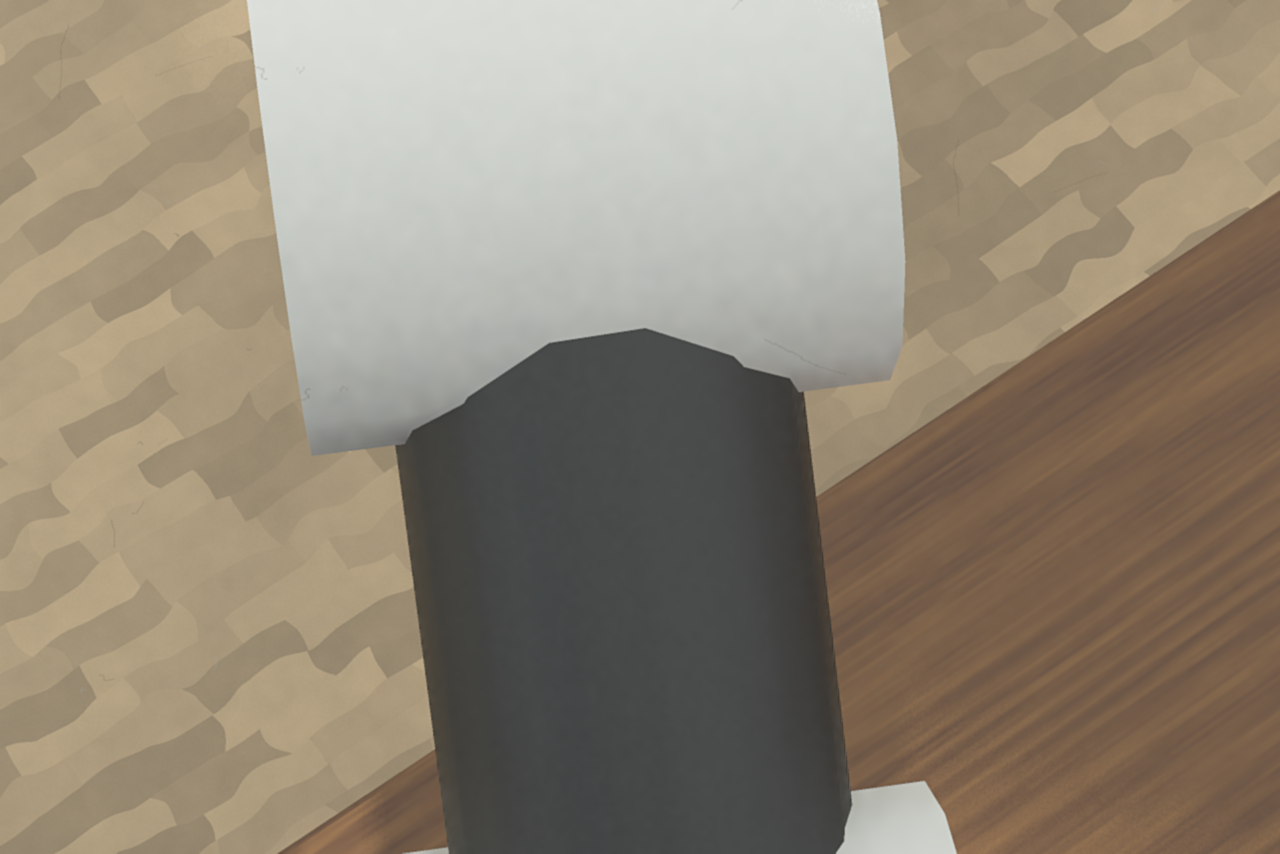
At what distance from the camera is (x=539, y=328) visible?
0.513 meters

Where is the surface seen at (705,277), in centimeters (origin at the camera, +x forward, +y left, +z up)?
(51.1, -0.9, 2.1)

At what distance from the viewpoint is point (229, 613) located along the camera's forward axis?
64.23 inches

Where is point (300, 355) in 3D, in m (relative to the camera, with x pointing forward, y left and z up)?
(0.510, 0.047, 0.010)

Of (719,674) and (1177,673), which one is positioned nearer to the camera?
(719,674)

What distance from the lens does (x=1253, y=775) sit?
768 millimetres

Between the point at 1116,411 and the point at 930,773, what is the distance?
9.8cm

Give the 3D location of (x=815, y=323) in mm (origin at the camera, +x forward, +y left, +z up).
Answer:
(521, -25, 15)

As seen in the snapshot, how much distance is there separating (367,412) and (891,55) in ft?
4.186

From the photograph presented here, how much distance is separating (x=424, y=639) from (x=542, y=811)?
0.036m

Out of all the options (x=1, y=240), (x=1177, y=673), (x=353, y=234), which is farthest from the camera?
(x=1, y=240)

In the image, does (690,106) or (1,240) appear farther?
(1,240)

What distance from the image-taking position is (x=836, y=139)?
0.506 metres

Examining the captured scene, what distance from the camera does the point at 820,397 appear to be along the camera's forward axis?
1684 mm

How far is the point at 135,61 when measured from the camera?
5.817 feet

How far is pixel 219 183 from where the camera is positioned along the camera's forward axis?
174.0 cm

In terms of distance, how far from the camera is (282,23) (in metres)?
0.506

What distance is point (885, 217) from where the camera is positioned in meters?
0.511

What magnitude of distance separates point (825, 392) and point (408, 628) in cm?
22.4

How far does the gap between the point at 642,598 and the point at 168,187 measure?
124.6cm

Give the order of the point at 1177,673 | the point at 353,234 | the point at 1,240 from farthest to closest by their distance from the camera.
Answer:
the point at 1,240
the point at 1177,673
the point at 353,234

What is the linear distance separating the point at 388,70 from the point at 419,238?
2.3 cm

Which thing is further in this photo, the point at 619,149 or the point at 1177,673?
the point at 1177,673
